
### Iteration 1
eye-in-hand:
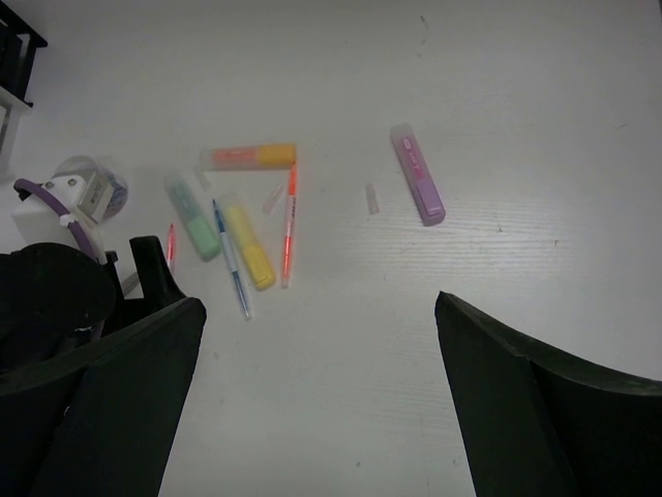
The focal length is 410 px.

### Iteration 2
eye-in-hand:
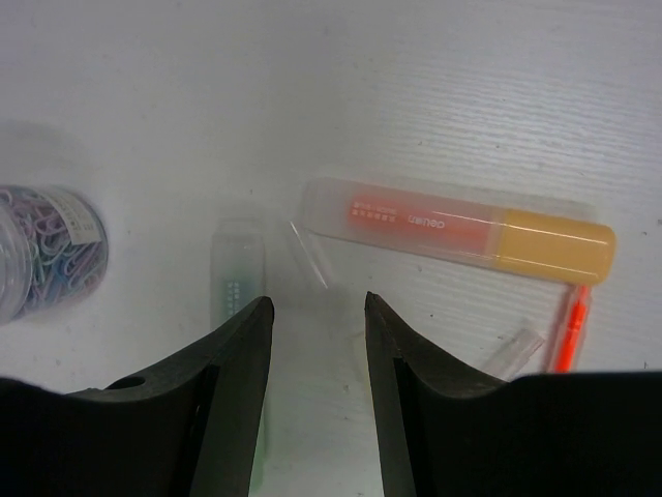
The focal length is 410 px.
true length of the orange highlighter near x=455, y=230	4.8 in.
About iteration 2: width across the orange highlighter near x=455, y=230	0.9 in.
